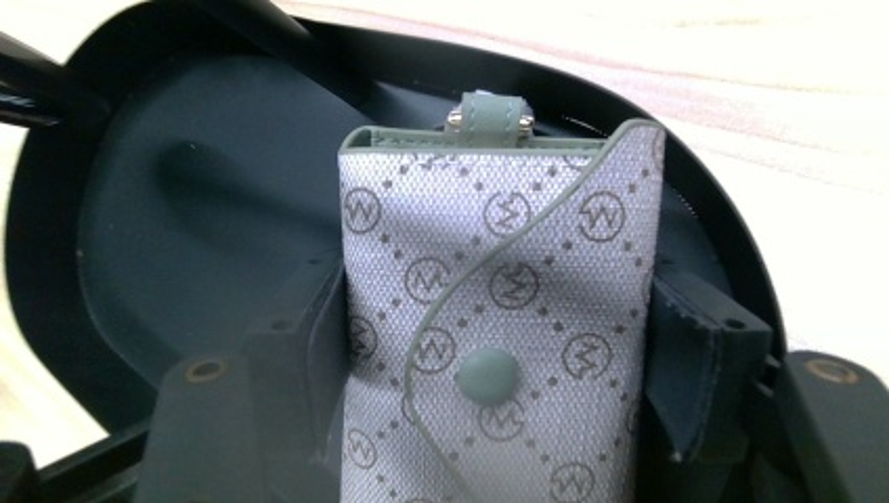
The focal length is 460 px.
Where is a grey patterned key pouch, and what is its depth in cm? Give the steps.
Location: (502, 219)
Edges: (349, 298), (646, 298)
Span in pixels = 646 − 349 = 297 px
Physical span ≈ 5.1 cm
Distance = focal length × physical span / span in pixels = 460 × 5.1 / 297 = 7.9 cm
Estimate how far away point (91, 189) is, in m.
0.223
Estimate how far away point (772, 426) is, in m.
0.063
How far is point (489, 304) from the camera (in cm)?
7.6
